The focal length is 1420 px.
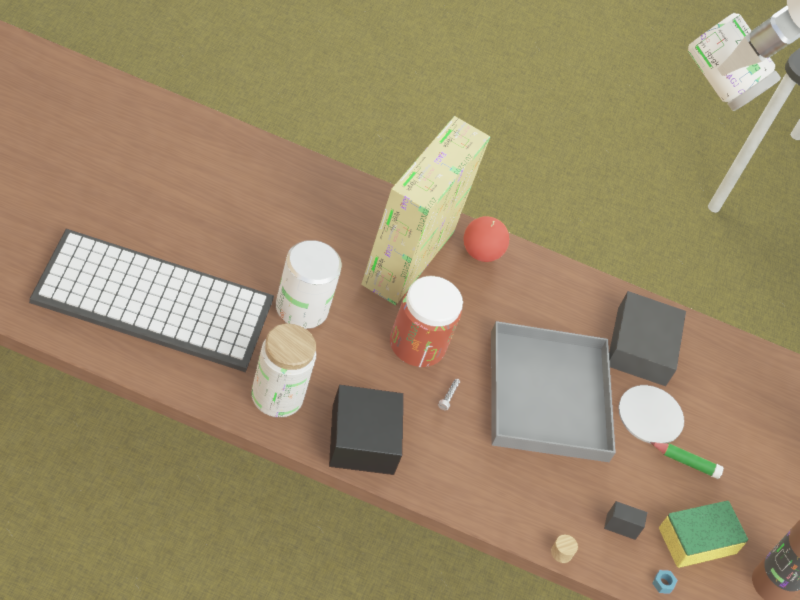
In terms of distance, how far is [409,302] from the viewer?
74.27 inches

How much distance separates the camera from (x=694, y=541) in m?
1.841

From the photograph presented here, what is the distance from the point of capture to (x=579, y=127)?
3.370 m

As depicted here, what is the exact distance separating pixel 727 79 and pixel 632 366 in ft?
1.377

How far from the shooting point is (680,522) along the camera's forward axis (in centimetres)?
185.4

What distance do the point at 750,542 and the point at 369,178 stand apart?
0.765 metres

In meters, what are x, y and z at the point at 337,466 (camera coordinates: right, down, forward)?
(-0.081, 0.215, 1.835)

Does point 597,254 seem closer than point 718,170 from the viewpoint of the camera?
Yes

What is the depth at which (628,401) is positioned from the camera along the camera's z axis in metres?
1.999

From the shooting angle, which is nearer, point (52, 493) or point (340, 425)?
point (340, 425)

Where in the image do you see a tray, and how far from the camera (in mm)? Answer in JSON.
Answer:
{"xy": [551, 392], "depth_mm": 1981}

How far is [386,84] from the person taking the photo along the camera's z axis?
3.317 meters

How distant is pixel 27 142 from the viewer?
205.3cm

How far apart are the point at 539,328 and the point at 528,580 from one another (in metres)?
0.769

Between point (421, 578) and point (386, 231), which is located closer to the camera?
point (386, 231)

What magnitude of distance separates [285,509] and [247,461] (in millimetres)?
119

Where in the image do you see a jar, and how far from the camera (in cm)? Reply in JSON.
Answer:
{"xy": [284, 370], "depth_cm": 178.0}

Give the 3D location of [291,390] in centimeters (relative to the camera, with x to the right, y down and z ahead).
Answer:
(-13.8, 11.5, 181.2)

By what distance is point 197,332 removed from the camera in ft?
6.234
